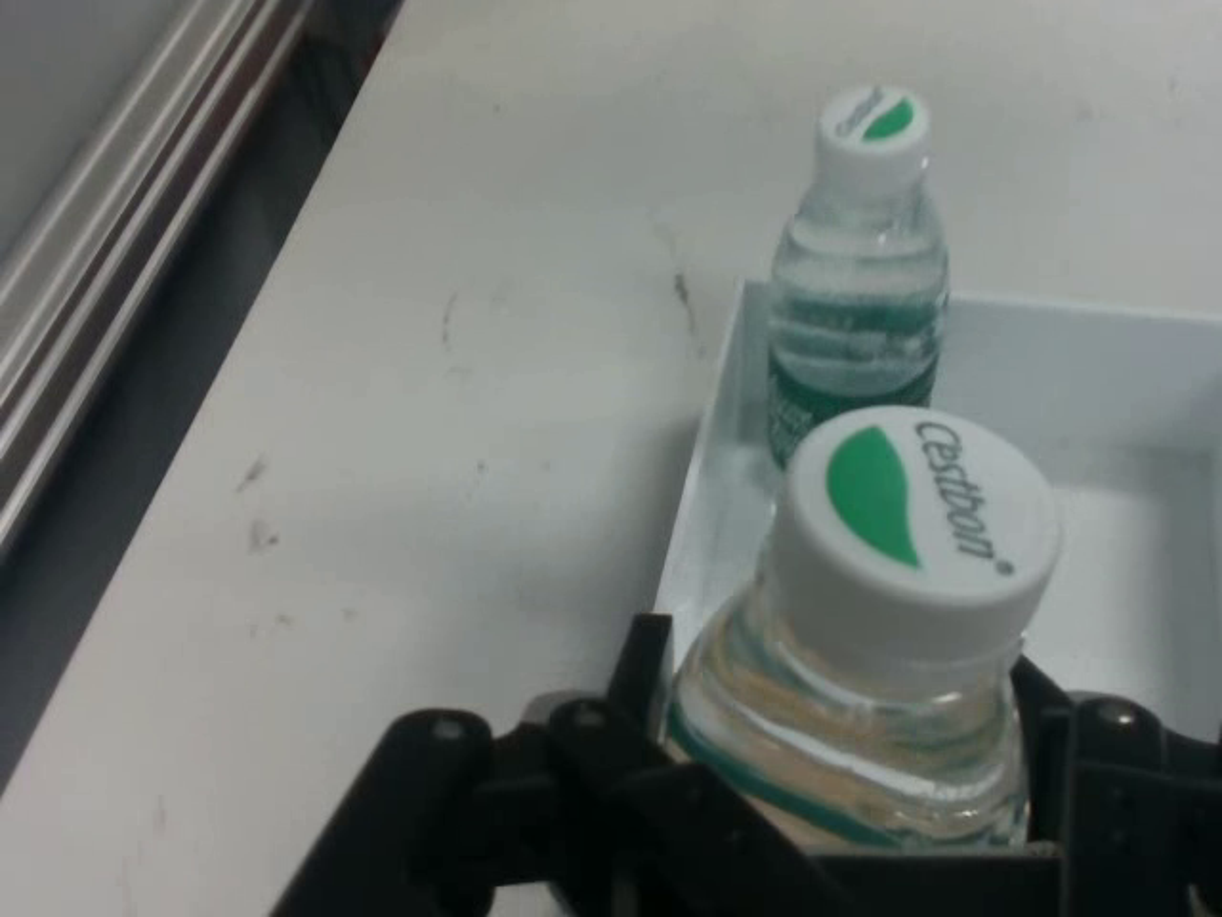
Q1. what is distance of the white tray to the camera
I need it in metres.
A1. 0.457 m

